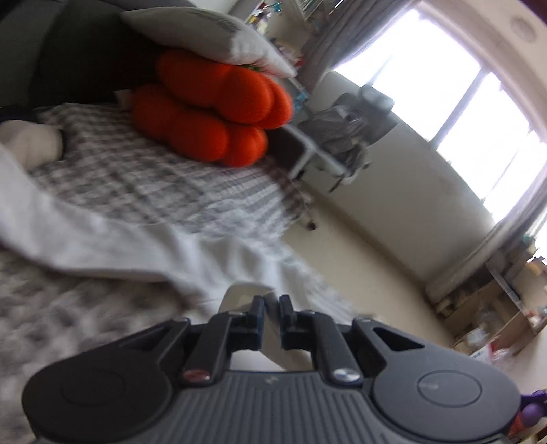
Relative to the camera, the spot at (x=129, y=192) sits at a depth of 0.9 ft.
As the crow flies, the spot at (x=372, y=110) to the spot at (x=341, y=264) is 3.2 ft.
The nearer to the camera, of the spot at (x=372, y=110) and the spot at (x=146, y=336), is the spot at (x=146, y=336).
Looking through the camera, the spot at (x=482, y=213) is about 5.9 ft away.
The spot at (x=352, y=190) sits 7.1 ft from the camera.
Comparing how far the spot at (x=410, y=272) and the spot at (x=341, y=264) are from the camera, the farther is the spot at (x=410, y=272).
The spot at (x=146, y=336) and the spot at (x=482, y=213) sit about 8.8 ft from each other.
